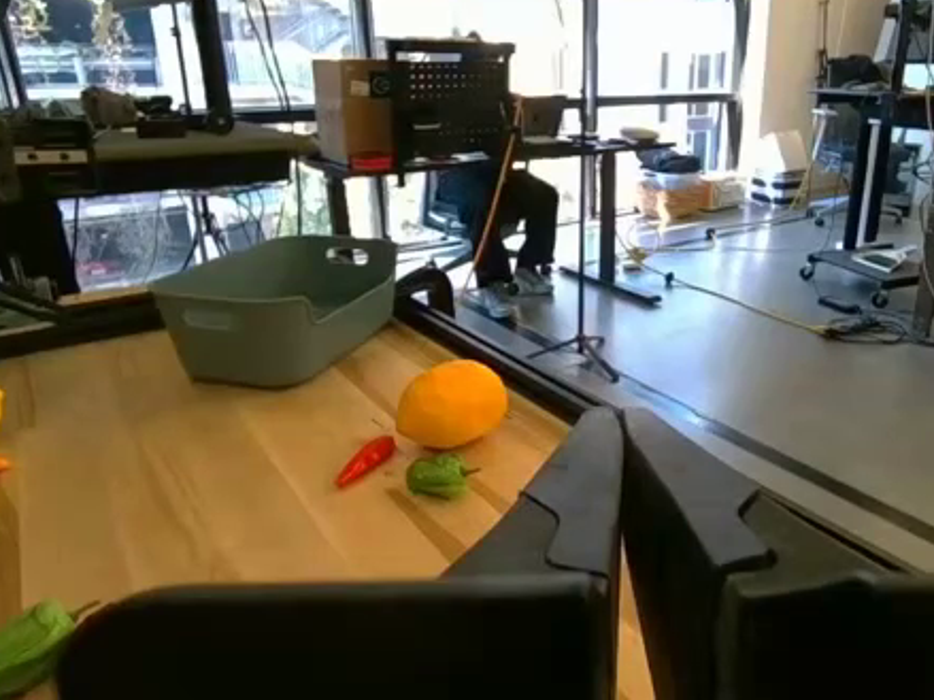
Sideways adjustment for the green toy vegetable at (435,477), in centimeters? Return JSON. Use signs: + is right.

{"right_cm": -8.6}

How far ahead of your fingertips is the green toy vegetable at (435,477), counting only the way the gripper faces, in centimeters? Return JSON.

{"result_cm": 25.3}

